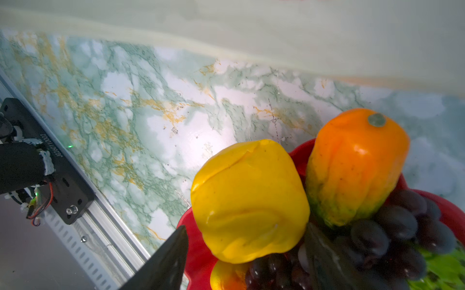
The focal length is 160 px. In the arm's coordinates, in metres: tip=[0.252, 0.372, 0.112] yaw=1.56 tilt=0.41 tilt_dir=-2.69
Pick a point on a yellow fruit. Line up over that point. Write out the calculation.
Yellow fruit: at (251, 208)
Spot straight below the gripper: (243, 233)
Error right in the picture: about 0.006 m
Error up in the picture: about 0.018 m
Picture right, in the arm's axes = (cos(yaw), sin(yaw)) = (cos(1.56), sin(1.56)) = (0.011, 1.000)
Picture up, in the arm's axes = (-sin(yaw), cos(yaw)) = (-1.000, 0.011)
Move = error right * picture right + error up * picture up = 0.006 * (0.011, 1.000) + 0.018 * (-1.000, 0.011) = (-0.018, 0.006) m
New position = tip + move = (0.252, 0.372) + (-0.018, 0.006) = (0.234, 0.378) m
Length of the move = sqrt((-0.018)^2 + 0.006^2) = 0.019 m
Lined up already (within 0.02 m)? 0.019 < 0.02, so yes
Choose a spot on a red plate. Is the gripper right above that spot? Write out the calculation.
Red plate: at (201, 261)
Spot straight below the gripper: (243, 233)
Error right in the picture: about -0.059 m
Error up in the picture: about -0.081 m
Picture right, in the arm's axes = (cos(yaw), sin(yaw)) = (cos(1.56), sin(1.56)) = (0.011, 1.000)
Picture up, in the arm's axes = (-sin(yaw), cos(yaw)) = (-1.000, 0.011)
Move = error right * picture right + error up * picture up = -0.059 * (0.011, 1.000) + (-0.081) * (-1.000, 0.011) = (0.080, -0.060) m
New position = tip + move = (0.252, 0.372) + (0.080, -0.060) = (0.332, 0.312) m
Length of the move = sqrt(0.080^2 + (-0.060)^2) = 0.100 m
Lined up (within 0.02 m)? 0.100 >= 0.02, so no
